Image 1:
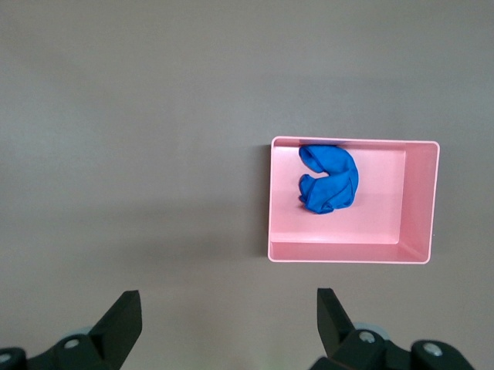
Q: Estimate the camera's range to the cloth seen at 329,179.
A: about 63.8 cm
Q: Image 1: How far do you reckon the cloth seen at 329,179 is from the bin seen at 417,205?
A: about 19.5 cm
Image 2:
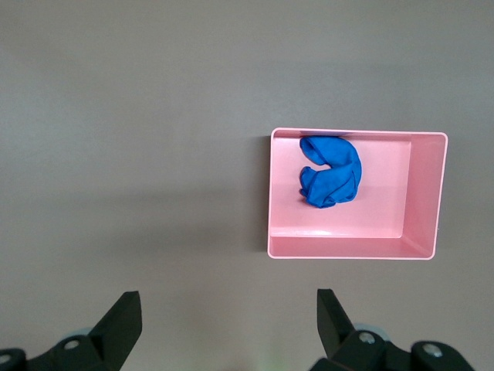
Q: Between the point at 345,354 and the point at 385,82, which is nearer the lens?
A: the point at 345,354
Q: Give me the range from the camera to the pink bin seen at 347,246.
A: about 62.7 cm
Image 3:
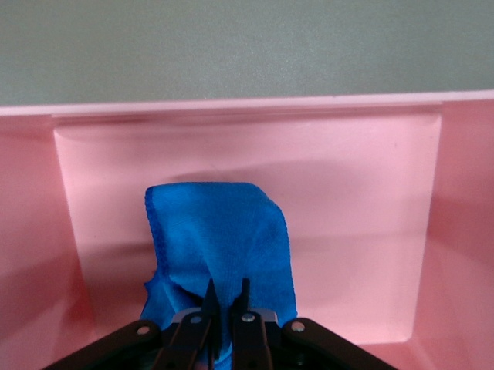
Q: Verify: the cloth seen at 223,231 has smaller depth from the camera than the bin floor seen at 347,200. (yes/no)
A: yes
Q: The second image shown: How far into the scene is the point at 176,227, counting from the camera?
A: about 66.1 cm
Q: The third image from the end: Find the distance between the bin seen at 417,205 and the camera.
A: about 63.1 cm
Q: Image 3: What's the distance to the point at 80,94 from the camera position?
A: about 22.3 cm
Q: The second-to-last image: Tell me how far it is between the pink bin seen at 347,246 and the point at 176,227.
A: about 37.1 cm
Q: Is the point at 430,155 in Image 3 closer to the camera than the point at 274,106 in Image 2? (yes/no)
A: yes
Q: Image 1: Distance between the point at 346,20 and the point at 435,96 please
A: about 25.9 cm
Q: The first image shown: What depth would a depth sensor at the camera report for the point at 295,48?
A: about 64.3 cm
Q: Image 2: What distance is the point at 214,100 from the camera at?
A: about 62.2 cm
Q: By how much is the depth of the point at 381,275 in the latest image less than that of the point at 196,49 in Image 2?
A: 33.4 cm
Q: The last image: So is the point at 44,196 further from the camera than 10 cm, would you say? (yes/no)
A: yes
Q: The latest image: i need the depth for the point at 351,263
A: about 26.9 cm
